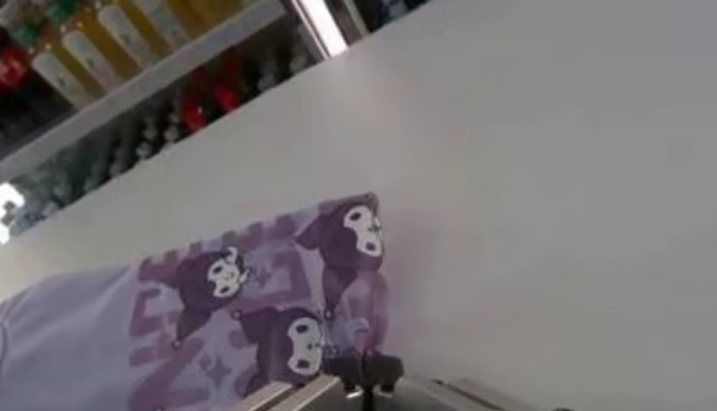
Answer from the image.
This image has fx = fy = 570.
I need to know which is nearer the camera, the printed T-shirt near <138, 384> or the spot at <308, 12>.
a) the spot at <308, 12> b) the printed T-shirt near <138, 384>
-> b
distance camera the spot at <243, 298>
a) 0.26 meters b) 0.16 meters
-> a
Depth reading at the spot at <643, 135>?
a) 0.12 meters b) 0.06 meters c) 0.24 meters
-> c
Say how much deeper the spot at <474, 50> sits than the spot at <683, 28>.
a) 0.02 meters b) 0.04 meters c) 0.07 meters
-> c
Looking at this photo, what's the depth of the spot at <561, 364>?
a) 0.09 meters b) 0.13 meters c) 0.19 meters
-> c
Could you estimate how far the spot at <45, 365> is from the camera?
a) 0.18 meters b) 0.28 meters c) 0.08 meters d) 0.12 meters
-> b
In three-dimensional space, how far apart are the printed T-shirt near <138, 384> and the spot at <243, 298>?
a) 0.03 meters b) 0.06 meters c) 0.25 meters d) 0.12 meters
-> b
